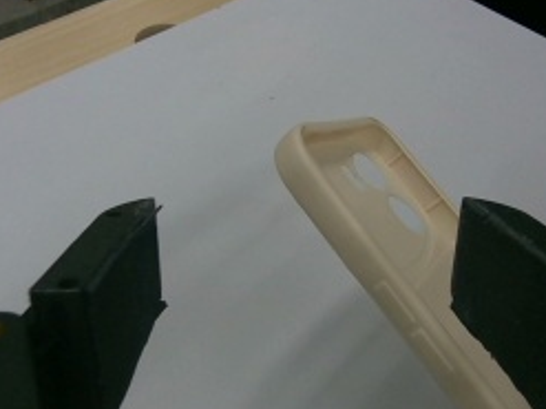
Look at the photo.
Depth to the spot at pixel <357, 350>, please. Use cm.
24.3cm
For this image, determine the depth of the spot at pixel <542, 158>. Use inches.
13.2in
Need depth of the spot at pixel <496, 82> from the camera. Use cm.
38.0cm
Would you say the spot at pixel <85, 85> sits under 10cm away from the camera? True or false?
False
